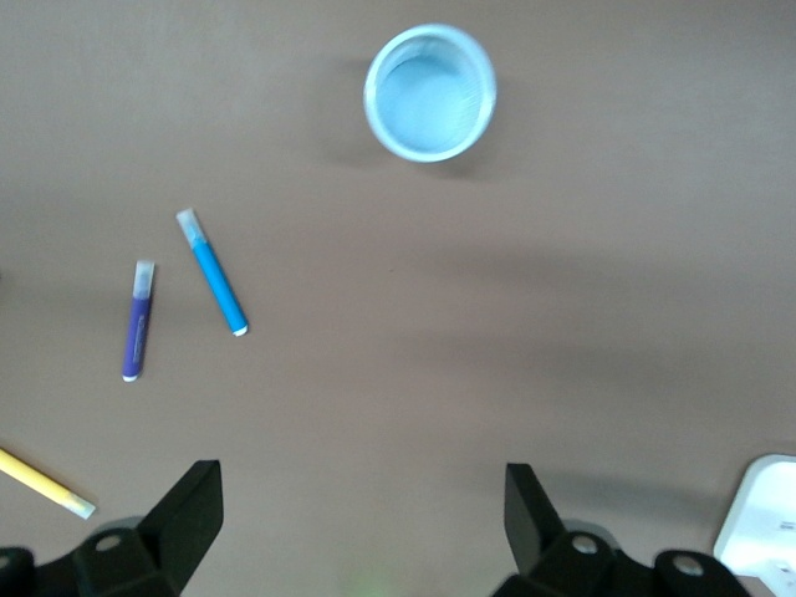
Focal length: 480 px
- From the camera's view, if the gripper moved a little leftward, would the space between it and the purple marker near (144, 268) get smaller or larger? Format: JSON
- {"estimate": "smaller"}
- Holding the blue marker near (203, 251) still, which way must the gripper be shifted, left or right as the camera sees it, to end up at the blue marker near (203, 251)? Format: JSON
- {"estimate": "left"}
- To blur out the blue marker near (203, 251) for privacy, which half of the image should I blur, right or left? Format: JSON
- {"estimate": "left"}
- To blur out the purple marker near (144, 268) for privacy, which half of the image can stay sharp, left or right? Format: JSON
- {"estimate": "right"}
